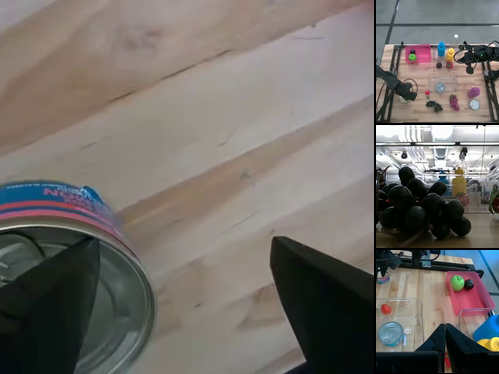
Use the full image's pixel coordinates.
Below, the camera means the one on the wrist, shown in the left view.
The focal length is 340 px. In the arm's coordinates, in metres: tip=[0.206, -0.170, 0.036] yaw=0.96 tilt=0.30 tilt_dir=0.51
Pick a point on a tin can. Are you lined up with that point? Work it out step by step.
Tin can: at (36, 210)
Going straight down, the gripper lands at: (150, 183)
Error right in the picture: about -0.047 m
Error up in the picture: about 0.011 m (measured in the arm's xy plane; from this camera angle, the point appears below the landing spot)
Picture right, in the arm's axes = (cos(yaw), sin(yaw)) = (cos(0.96), sin(0.96)) = (0.574, 0.819)
Picture up, in the arm's axes = (-sin(yaw), cos(yaw)) = (-0.819, 0.574)
Move = error right * picture right + error up * picture up = -0.047 * (0.574, 0.819) + 0.011 * (-0.819, 0.574) = (-0.036, -0.032) m
Target = tip + move = (0.206, -0.170) + (-0.036, -0.032) = (0.170, -0.202) m
Distance to move = sqrt((-0.036)^2 + (-0.032)^2) = 0.048 m
Lined up (within 0.02 m)? 0.048 >= 0.02, so no
